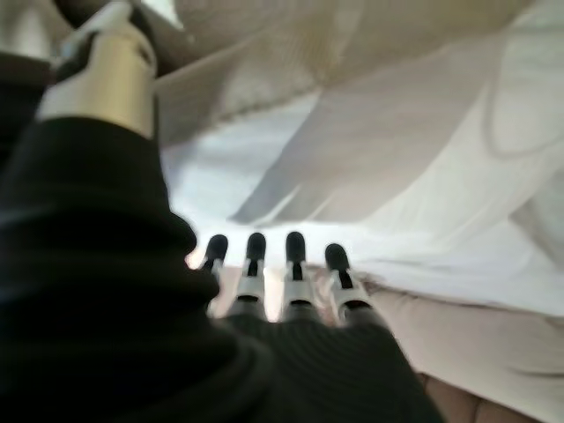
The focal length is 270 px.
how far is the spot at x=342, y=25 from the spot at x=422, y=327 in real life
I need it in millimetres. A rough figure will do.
894 mm
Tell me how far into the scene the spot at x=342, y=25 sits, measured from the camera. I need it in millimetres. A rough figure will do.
199 mm
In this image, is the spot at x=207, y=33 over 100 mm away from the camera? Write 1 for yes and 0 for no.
1
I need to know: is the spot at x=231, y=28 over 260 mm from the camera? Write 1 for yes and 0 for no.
0
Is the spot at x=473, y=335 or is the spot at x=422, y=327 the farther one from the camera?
The spot at x=422, y=327
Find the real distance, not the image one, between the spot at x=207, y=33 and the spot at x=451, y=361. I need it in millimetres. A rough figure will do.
972 mm
